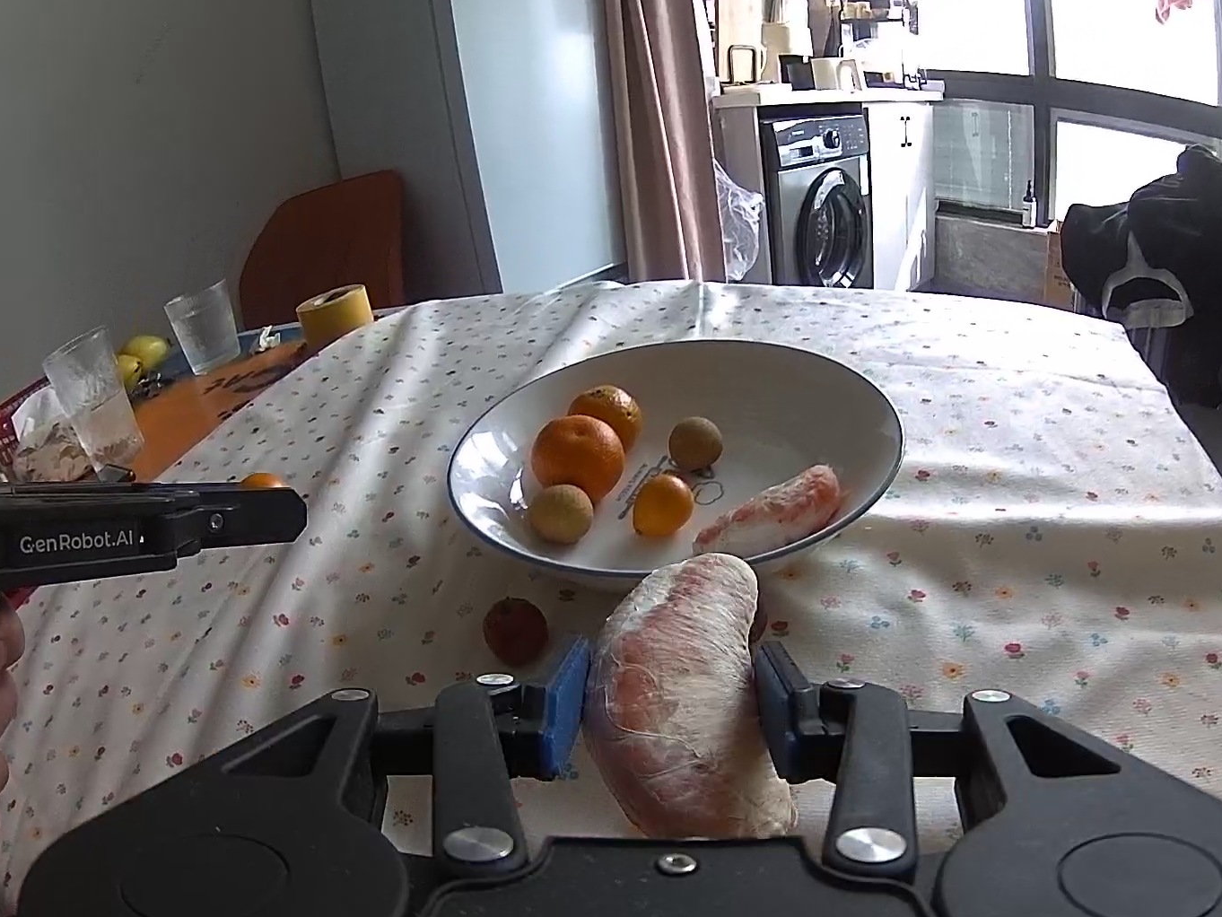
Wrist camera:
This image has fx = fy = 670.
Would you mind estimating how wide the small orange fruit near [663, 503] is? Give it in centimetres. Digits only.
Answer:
2.5
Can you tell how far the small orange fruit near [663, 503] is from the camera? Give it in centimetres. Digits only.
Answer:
28.6
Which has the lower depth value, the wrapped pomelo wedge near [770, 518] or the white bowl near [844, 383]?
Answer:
wrapped pomelo wedge
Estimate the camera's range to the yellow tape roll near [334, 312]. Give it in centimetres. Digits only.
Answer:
60.7
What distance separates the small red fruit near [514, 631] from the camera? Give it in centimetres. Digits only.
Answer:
24.1
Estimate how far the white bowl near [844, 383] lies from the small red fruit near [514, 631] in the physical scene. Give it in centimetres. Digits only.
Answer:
20.3
